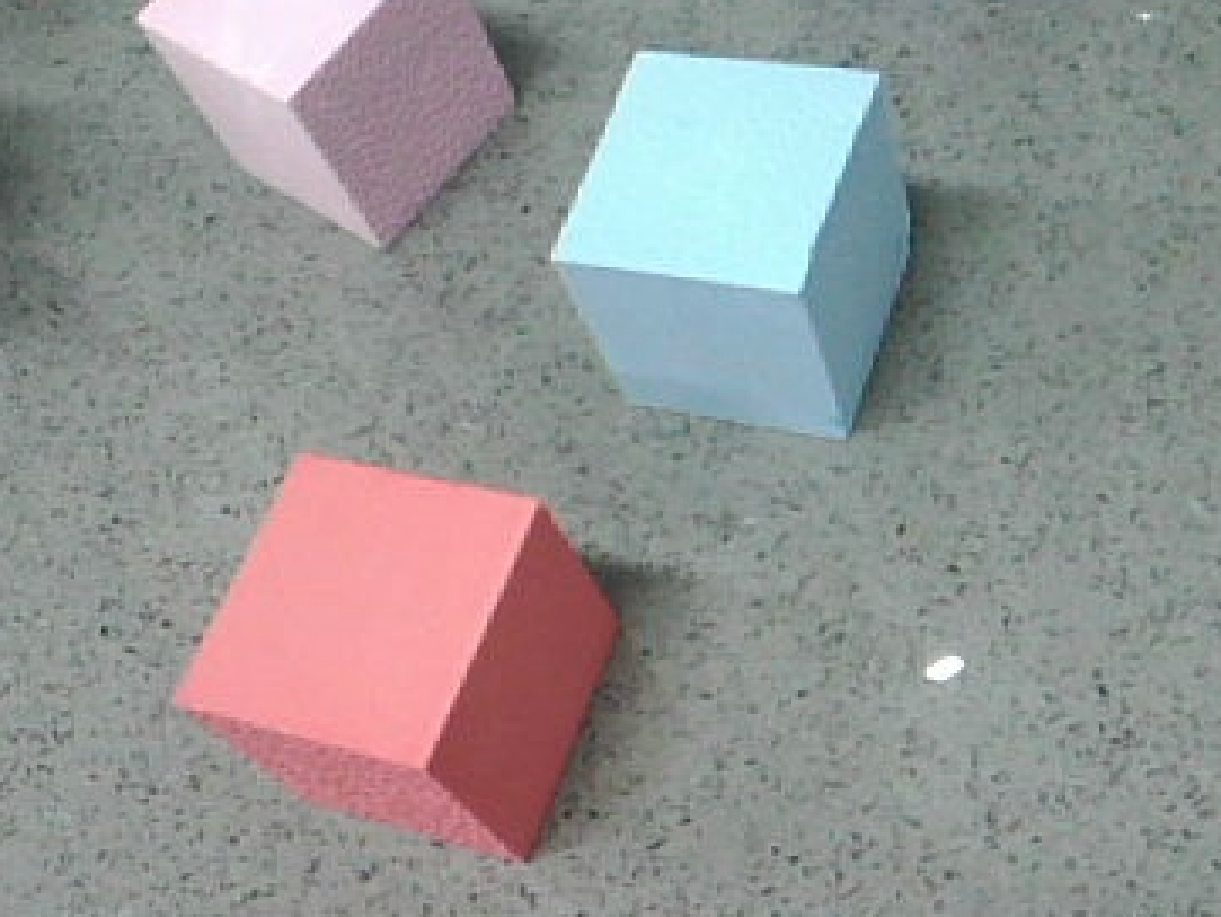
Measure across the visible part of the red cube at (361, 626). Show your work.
Real size ~ 8.2 cm
Edge pixels: (238, 579), (586, 712)
Size in pixels = sqrt((586 - 238)**2 + (712 - 579)**2) = 373 px
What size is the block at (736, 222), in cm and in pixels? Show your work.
Real size ~ 8.3 cm
Edge pixels: (702, 414), (765, 61)
Size in pixels = sqrt((765 - 702)**2 + (414 - 61)**2) = 359 px
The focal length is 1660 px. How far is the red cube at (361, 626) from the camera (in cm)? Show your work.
Depth = focal length * real size / size in pixels = 1660 * 8.2 / 373 = 36.5 cm
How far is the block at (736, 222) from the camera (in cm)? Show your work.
Depth = focal length * real size / size in pixels = 1660 * 8.3 / 359 = 38.4 cm
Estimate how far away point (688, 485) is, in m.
0.407
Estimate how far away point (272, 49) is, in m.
0.421
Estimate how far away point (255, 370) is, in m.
0.456
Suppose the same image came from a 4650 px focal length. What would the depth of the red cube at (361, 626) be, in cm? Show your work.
Depth = focal length * real size / size in pixels = 4650 * 8.2 / 373 = 102.2 cm
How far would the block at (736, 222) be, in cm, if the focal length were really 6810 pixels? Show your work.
Depth = focal length * real size / size in pixels = 6810 * 8.3 / 359 = 157.4 cm
